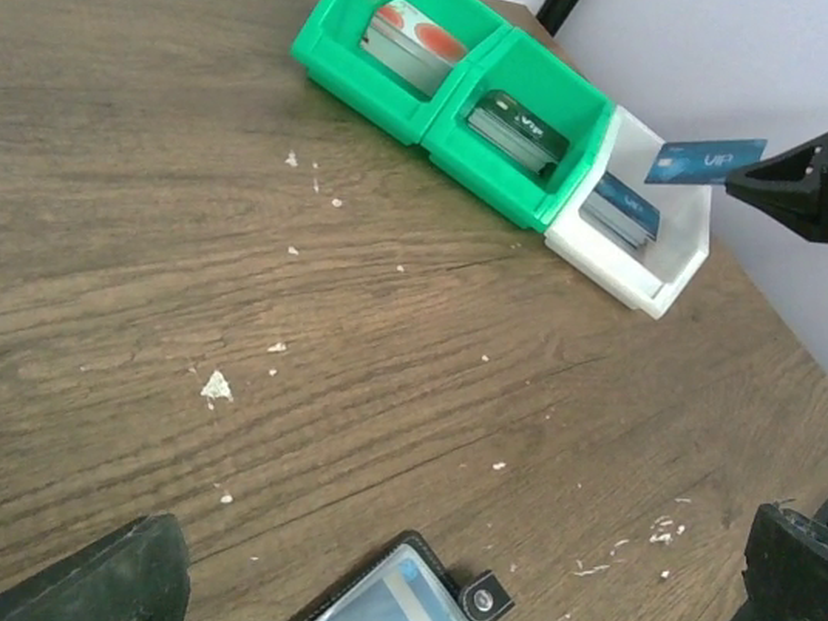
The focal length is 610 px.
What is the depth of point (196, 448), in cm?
28.5
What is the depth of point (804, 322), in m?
0.715
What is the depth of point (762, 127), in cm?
71.0
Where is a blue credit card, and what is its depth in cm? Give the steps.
Position in the image: (695, 164)
Edge pixels: (652, 164), (757, 161)
Span in the image = √((757 - 652)² + (164 - 161)²) = 105 px
Actual span ≈ 8.4 cm
Distance from the camera = focal length × actual span / span in the image = 610 × 8.4 / 105 = 48.8 cm
